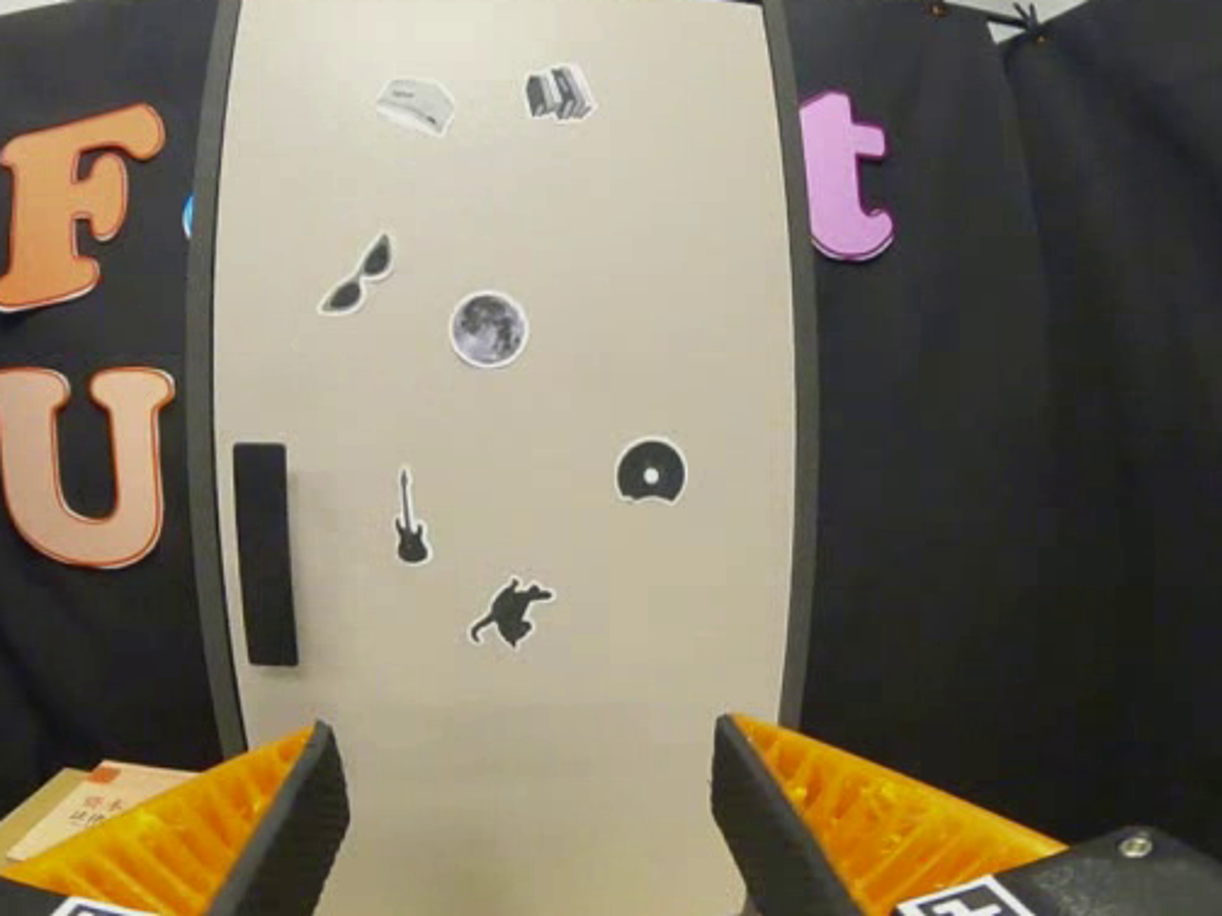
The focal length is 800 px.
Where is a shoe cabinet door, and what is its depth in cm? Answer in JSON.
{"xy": [506, 472], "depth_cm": 45.0}
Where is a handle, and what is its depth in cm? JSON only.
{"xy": [266, 557], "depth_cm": 41.2}
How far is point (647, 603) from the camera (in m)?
0.462
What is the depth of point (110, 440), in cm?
98.8
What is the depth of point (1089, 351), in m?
0.916
